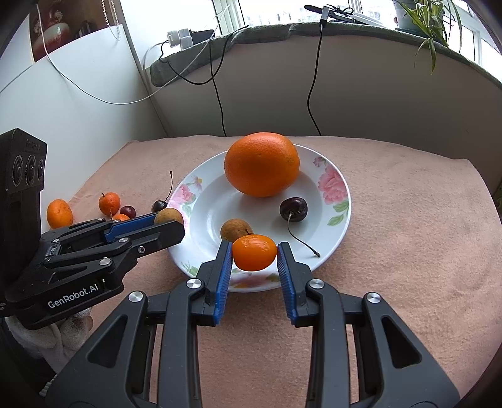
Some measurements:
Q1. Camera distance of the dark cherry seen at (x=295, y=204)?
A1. 16.8 centimeters.

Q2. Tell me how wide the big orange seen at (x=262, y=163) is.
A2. 7.3 centimeters.

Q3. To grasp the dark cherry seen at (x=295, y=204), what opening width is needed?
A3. 2.5 centimeters.

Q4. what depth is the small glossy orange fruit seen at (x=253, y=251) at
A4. 11.1 centimeters.

